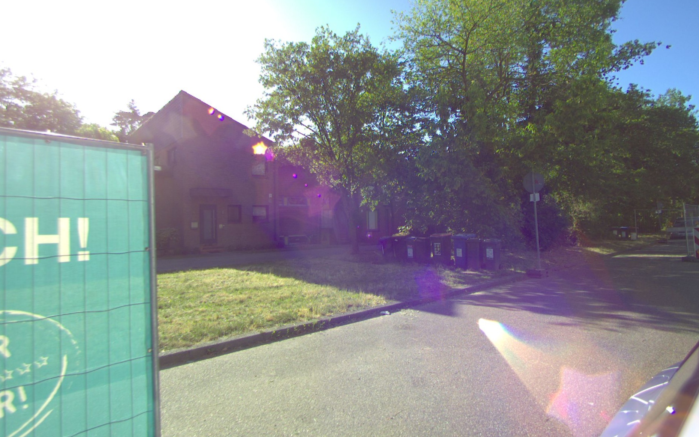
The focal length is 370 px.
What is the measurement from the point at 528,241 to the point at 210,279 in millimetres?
13414

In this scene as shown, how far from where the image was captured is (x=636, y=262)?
1283cm

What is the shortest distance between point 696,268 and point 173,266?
16791 millimetres

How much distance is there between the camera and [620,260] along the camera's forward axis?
13484 millimetres

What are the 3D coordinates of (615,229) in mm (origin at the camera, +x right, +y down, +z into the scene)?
(15511, 606, 21981)

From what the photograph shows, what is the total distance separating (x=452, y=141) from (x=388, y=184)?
9.04 ft

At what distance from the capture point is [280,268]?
11846 mm

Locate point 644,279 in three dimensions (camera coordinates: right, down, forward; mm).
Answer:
(7002, 1400, 8972)

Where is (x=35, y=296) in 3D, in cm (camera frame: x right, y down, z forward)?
(-683, 162, 803)

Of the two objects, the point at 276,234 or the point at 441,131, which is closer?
the point at 441,131

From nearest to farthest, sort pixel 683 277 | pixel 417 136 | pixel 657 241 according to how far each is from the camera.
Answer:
pixel 683 277
pixel 417 136
pixel 657 241

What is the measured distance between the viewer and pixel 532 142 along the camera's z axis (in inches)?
418

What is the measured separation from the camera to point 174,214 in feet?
69.7

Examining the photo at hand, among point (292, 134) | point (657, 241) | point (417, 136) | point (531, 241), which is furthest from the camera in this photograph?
point (657, 241)

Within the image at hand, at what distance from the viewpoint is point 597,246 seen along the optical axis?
17627mm

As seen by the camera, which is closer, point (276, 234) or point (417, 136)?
point (417, 136)

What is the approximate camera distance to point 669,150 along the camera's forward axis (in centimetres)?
2987

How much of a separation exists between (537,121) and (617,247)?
10897 millimetres

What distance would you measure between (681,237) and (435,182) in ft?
72.9

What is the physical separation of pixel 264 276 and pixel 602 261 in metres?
11.8

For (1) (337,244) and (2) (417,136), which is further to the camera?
(1) (337,244)

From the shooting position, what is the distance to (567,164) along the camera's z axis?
50.2 ft

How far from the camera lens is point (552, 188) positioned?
54.5ft
